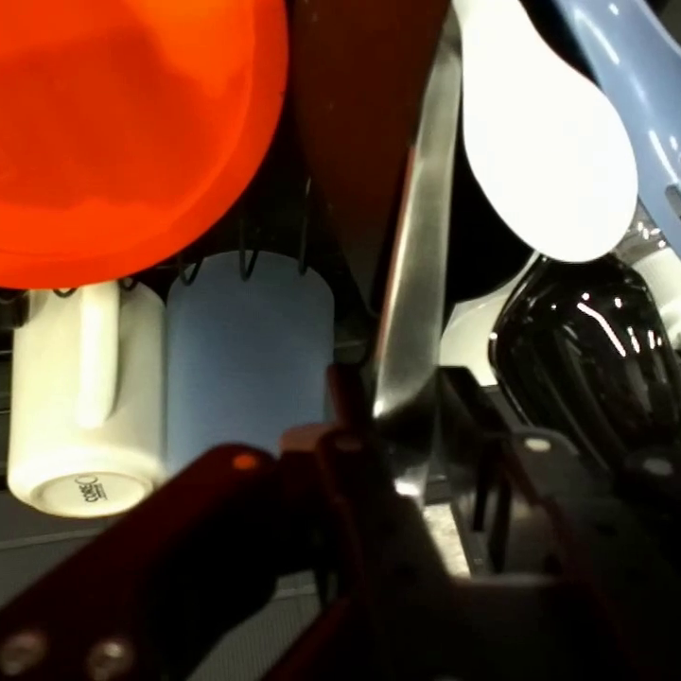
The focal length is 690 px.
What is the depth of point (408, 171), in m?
0.16
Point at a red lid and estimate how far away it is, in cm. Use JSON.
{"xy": [29, 135], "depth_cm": 23.0}
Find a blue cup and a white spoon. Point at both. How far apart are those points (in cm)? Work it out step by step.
Blue cup: at (248, 327), depth ≈ 31.2 cm
White spoon: at (546, 138), depth ≈ 15.6 cm
Gap in the image plane ≈ 8.4 cm
Depth gap = 31.2 - 15.6 = 15.6 cm
Total distance = √(gap in the image plane² + depth gap²) = √(8.4² + 15.6²) = 17.7 cm
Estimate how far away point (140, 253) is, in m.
0.27
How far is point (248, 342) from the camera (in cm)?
30.9
